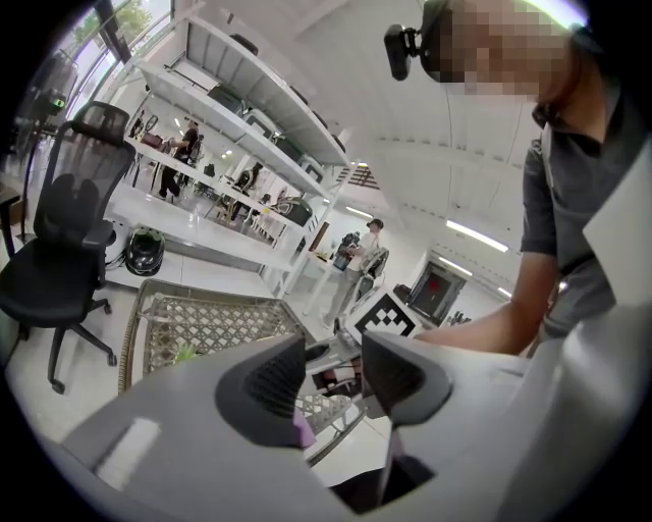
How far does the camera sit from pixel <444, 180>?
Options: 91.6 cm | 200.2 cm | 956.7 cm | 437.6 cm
200.2 cm
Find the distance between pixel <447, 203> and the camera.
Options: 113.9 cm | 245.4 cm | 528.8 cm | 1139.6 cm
245.4 cm
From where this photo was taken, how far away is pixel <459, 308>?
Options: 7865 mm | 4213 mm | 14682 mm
4213 mm
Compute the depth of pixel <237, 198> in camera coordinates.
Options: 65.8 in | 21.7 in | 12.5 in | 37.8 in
37.8 in
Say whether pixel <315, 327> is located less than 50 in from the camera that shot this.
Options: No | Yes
No
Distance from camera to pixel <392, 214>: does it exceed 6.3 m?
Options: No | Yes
No
